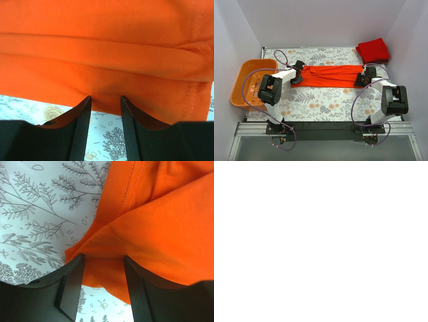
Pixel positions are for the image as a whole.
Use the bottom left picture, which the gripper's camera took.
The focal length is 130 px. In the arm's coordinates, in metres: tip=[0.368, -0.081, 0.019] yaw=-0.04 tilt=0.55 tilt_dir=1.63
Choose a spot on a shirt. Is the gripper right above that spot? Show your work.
Shirt: pixel (167, 221)
Going straight down, the gripper lands at: (103, 257)
Gap right in the image ~ 0.064 m
Gap up in the image ~ 0.044 m
Image right, in the arm's axes = (cos(yaw), sin(yaw)) = (cos(-0.04), sin(-0.04)) = (0.999, -0.040)
Image up, in the arm's axes = (-sin(yaw), cos(yaw)) = (0.040, 0.999)
Move = gap right * image right + gap up * image up = 0.064 * (0.999, -0.040) + 0.044 * (0.040, 0.999) = (0.066, 0.041) m
Target = tip + move = (0.368, -0.081) + (0.066, 0.041) = (0.434, -0.040) m
Distance to move = sqrt(0.066**2 + 0.041**2) = 0.078 m
Lined up (within 0.02 m)? 0.078 >= 0.02, so no
